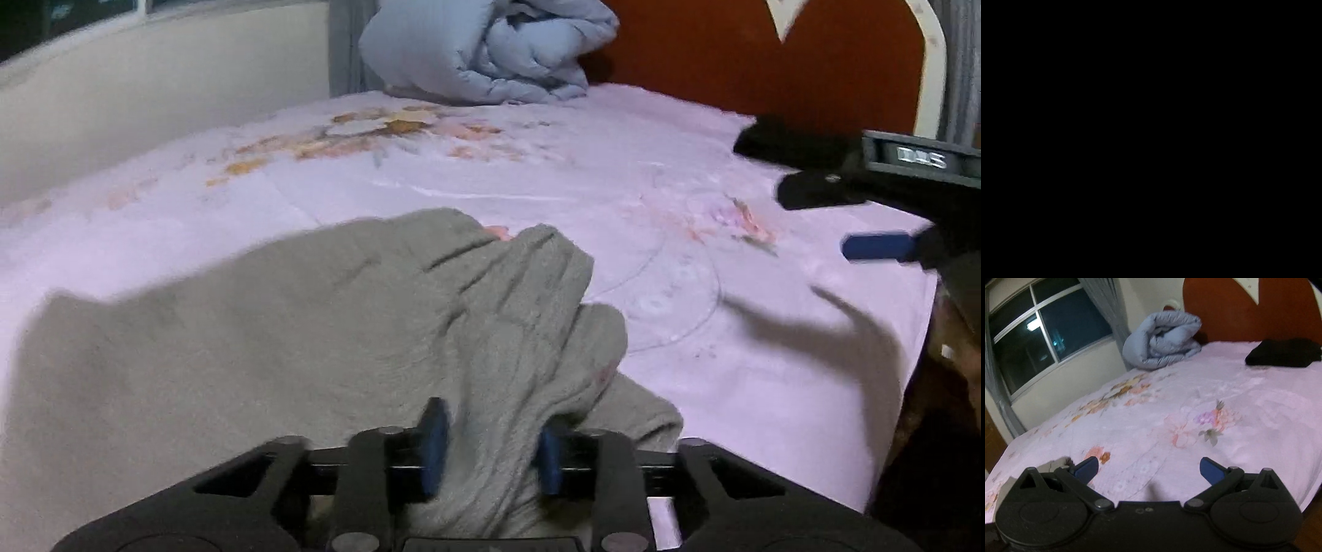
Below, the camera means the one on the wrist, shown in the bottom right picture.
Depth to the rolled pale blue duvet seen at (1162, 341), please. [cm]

83.4 cm or so.

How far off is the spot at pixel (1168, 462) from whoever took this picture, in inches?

That's 9.5 in.

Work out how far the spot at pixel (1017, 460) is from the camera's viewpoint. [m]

About 0.587 m from the camera.

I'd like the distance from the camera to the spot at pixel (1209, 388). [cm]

Maybe 41.0 cm.

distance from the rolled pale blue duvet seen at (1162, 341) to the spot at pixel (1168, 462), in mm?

That's roughly 800 mm.

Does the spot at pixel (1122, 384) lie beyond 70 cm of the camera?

Yes

